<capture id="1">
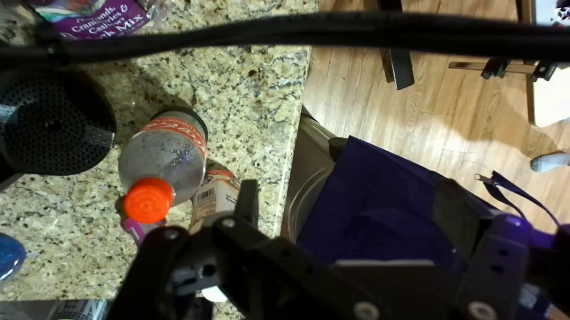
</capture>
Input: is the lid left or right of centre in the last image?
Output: left
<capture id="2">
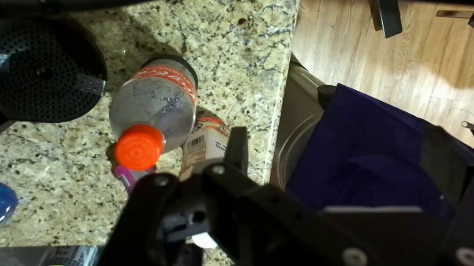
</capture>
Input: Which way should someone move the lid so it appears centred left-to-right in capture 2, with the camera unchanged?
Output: right
